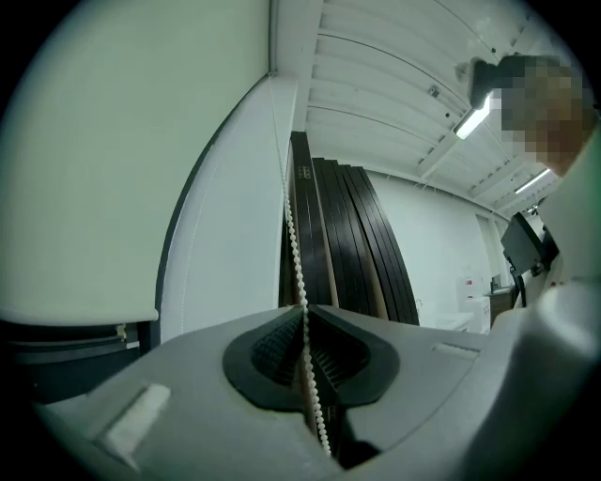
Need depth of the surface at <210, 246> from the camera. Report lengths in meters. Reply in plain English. The estimated depth of the surface at <210, 246> from the camera is 0.258 m.
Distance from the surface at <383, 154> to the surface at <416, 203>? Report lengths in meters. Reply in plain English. The segment joining the surface at <416, 203> and the surface at <383, 154> has a length of 0.855 m.
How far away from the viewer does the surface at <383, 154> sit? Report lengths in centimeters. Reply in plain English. Measured from the camera, the surface at <383, 154> is 161.6 cm away.
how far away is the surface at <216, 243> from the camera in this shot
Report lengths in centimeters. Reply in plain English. The surface at <216, 243> appears at a camera distance of 26.2 cm.
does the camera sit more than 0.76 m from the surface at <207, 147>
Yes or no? No.
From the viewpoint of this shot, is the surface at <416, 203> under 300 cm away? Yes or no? Yes.
